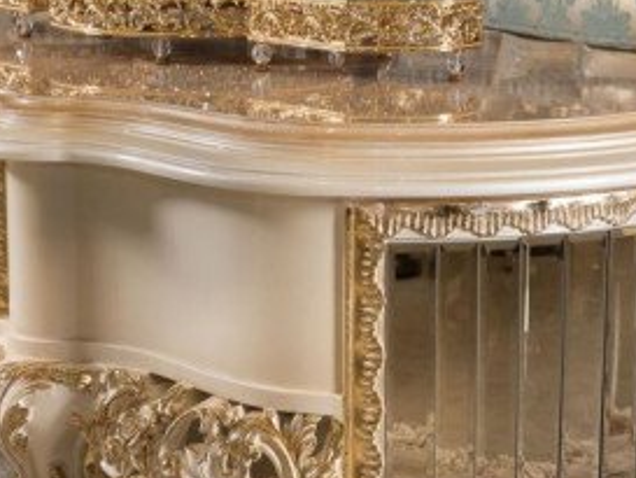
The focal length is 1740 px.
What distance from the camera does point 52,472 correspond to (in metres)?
1.79

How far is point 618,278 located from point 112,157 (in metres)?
0.50

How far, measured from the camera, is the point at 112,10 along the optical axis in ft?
7.05

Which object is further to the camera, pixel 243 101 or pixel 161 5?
pixel 161 5

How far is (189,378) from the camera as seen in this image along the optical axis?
1.69 metres

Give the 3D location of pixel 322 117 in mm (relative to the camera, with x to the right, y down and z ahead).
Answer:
(4, -114, 1623)

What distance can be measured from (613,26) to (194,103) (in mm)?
2166

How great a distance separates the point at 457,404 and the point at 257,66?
594 millimetres

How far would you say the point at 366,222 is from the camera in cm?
154

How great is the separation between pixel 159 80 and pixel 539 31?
212cm

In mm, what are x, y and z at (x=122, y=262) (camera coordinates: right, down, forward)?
(-198, 23, 1750)

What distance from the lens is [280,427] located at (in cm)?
161

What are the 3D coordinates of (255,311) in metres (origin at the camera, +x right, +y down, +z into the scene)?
(-0.06, 0.07, 1.61)

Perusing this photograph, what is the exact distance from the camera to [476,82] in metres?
1.84

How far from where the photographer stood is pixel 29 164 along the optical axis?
5.75 ft

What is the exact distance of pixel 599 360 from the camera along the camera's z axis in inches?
62.5

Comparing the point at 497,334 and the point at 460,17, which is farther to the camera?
the point at 460,17

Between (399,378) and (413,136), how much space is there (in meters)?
0.22

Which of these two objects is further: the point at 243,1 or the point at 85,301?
the point at 243,1

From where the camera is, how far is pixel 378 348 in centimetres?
155

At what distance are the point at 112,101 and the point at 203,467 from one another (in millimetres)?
381
